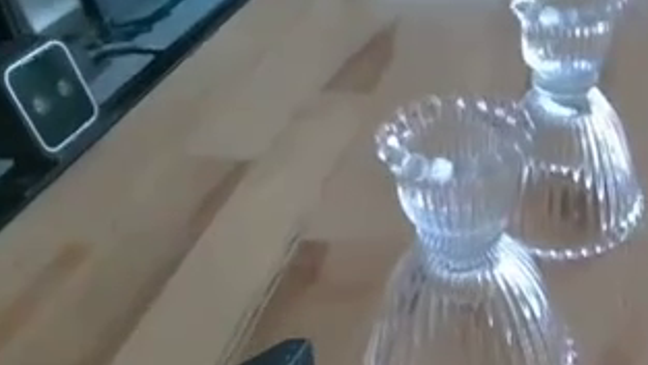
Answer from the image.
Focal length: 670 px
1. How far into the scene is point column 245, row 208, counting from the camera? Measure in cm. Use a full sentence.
The distance between the lens and point column 245, row 208 is 30.5 cm.
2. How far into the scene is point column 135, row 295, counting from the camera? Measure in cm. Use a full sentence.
The distance between the lens and point column 135, row 295 is 27.0 cm.
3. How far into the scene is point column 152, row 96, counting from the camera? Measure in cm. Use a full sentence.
The distance between the lens and point column 152, row 96 is 41.4 cm.
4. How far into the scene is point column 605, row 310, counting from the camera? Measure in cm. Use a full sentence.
The distance between the lens and point column 605, row 310 is 21.6 cm.
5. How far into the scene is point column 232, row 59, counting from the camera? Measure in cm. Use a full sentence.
The distance between the lens and point column 232, row 59 is 44.3 cm.
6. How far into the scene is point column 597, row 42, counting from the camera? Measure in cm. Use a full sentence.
The distance between the lens and point column 597, row 42 is 21.8 cm.
